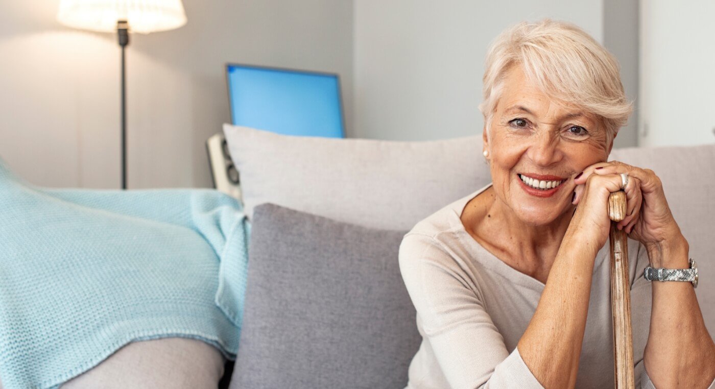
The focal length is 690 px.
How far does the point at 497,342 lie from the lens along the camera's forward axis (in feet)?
3.57

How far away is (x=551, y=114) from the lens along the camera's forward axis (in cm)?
114

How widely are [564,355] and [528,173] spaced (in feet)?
1.03

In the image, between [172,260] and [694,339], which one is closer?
[694,339]

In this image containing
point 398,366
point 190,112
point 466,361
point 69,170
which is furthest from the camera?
point 190,112

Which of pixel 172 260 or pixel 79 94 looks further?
pixel 79 94

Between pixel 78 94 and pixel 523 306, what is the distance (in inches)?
74.9

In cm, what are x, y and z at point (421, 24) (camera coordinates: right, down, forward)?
(33, -88, 358)

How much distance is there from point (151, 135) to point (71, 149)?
36 cm

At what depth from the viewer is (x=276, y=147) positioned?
1.63 m

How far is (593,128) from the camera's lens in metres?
1.17

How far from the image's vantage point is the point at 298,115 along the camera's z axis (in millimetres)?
3080

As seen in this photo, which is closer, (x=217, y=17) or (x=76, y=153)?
(x=76, y=153)

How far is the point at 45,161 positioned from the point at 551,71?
188 centimetres

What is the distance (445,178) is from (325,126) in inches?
63.7

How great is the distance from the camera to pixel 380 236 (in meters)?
1.49

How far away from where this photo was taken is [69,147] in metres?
2.48

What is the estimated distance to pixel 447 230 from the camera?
4.11ft

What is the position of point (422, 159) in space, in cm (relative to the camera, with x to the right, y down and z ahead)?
(15, -8, 165)

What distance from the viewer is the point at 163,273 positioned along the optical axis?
148 cm

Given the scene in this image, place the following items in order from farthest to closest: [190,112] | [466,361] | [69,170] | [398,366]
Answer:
1. [190,112]
2. [69,170]
3. [398,366]
4. [466,361]

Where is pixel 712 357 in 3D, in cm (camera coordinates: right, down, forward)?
(60, 27, 117)

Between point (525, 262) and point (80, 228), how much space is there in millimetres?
911
